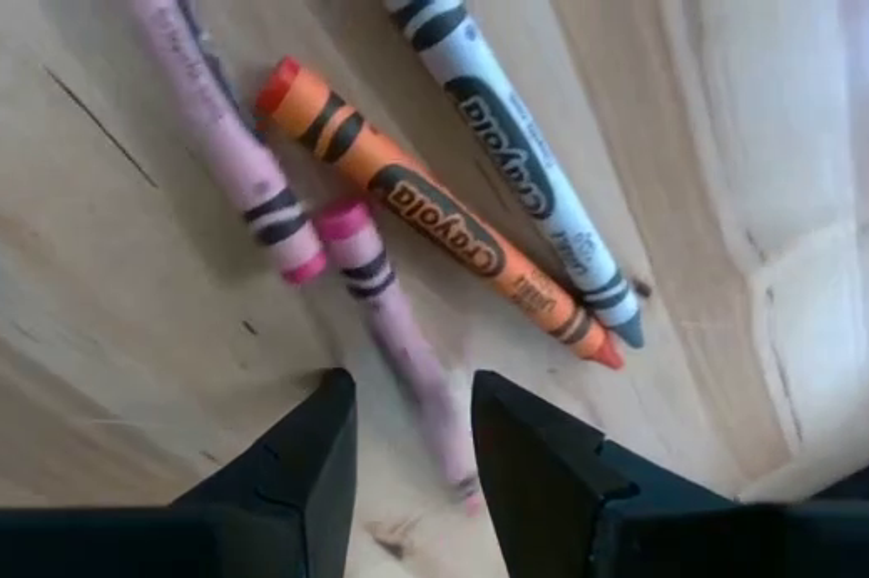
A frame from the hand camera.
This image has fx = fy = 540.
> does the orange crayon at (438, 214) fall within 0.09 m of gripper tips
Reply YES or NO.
YES
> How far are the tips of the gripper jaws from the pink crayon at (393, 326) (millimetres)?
About 16 mm
